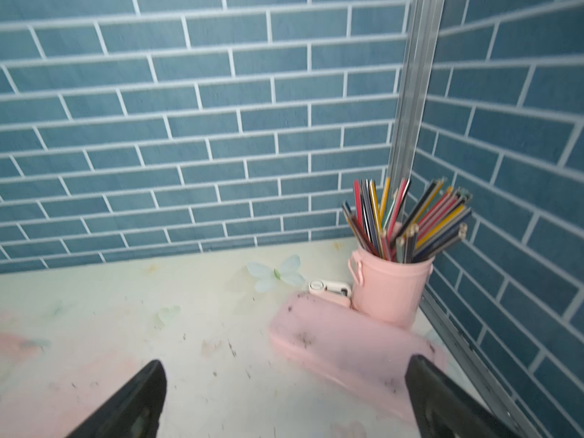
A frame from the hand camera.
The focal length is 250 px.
[request] depth check: the spot at pixel (511, 72) vs the spot at pixel (247, 53), which is farther
[reply] the spot at pixel (247, 53)
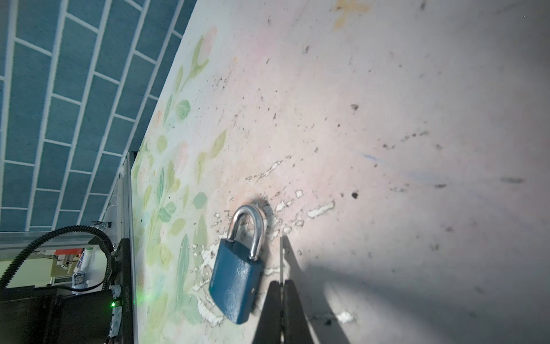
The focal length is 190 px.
[request] depth check: the spot at pixel (261, 219) vs the spot at pixel (89, 163), which is farther
[reply] the spot at pixel (89, 163)
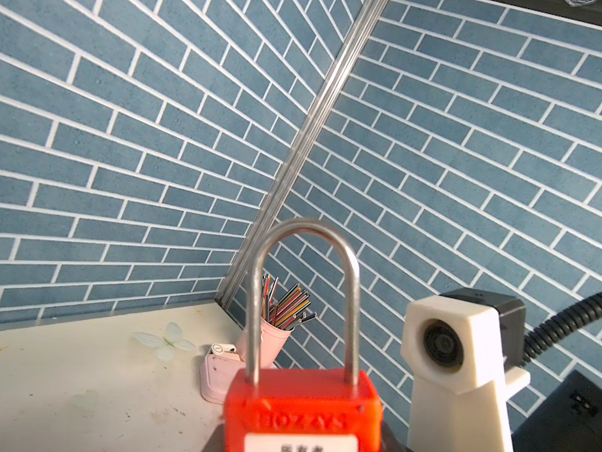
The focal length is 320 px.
[request] depth check: the spot at pixel (122, 355) vs the spot at pixel (357, 51), which is farther
[reply] the spot at pixel (357, 51)
